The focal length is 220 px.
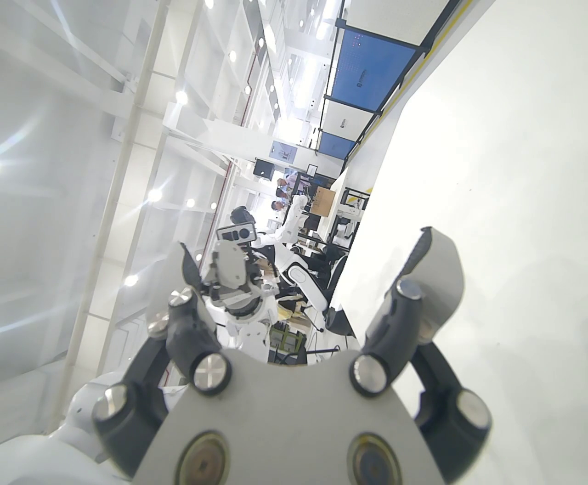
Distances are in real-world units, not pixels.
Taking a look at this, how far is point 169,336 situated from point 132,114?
3685 mm

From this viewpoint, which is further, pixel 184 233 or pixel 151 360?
pixel 184 233

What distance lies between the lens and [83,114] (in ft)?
7.713

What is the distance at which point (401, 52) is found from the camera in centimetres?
232.7

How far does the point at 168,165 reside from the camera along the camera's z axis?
3.475m

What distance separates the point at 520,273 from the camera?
0.155m

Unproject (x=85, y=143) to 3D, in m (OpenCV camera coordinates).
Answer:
(-2.567, -1.071, 2.444)

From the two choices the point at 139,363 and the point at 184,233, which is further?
the point at 184,233

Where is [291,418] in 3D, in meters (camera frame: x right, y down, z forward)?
(-0.002, 0.046, 0.050)

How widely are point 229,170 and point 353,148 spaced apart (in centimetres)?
281.3

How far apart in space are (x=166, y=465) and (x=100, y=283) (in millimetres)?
3882

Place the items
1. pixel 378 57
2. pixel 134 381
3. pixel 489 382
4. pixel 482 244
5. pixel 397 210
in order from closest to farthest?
1. pixel 134 381
2. pixel 489 382
3. pixel 482 244
4. pixel 397 210
5. pixel 378 57

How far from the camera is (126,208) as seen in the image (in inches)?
108.86

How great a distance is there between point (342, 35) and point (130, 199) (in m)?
3.364

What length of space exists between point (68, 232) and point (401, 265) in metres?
3.752

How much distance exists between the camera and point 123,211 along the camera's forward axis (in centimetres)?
276.4

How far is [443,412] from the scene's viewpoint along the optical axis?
6.5cm

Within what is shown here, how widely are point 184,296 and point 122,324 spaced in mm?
4521

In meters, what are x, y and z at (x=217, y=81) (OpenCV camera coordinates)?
(-1.469, -2.743, 3.752)

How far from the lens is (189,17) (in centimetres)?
274.3

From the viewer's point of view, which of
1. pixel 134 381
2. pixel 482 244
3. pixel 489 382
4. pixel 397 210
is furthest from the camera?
pixel 397 210

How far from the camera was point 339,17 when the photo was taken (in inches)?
89.43

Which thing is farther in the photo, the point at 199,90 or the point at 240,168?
the point at 240,168
